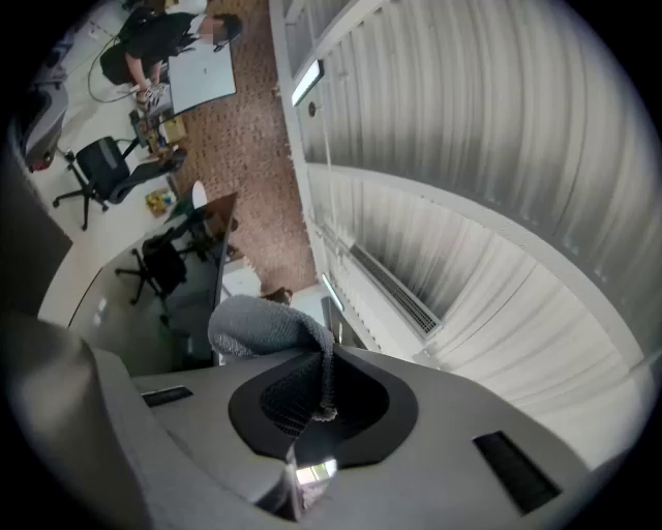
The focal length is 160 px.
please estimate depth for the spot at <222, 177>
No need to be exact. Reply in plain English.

2.4 m or so.

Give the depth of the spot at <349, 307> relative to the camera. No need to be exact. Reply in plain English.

Its depth is about 4.1 m.

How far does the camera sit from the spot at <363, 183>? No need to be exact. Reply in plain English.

I'd say 1.8 m.

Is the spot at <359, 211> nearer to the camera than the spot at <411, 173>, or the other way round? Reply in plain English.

Closer: the spot at <411, 173>

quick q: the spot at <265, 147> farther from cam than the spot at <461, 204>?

Yep

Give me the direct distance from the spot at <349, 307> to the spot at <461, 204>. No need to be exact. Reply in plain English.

I'd say 3.7 m.

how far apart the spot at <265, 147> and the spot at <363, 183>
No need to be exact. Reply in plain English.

Best guess: 2.2 m.

